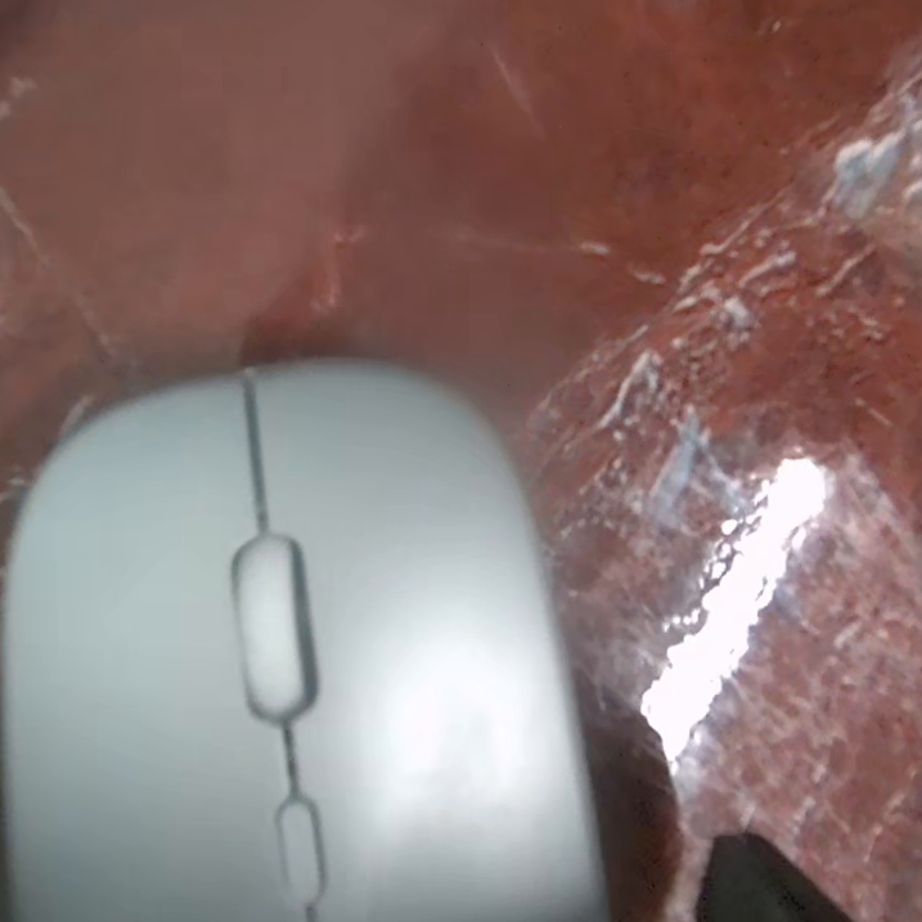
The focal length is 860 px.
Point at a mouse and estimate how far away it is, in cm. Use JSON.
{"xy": [307, 864], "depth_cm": 8.3}
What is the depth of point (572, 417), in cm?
10.5
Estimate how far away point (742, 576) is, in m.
0.106
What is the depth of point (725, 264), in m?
0.106
